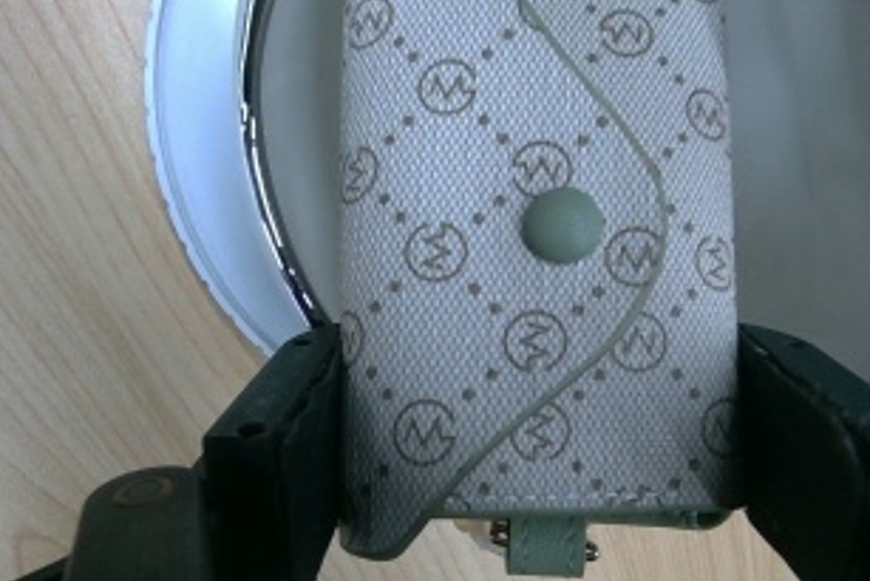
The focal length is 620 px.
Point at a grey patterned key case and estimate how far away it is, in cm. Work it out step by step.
Location: (534, 253)
Edge pixels: (344, 272), (732, 272)
Size in pixels = 732 - 344 = 388 px
Actual size ≈ 5.4 cm
Distance from the camera = focal length × actual size / size in pixels = 620 × 5.4 / 388 = 8.6 cm
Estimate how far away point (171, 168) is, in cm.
13.8
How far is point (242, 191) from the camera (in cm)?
14.5
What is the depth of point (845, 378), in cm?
7.6
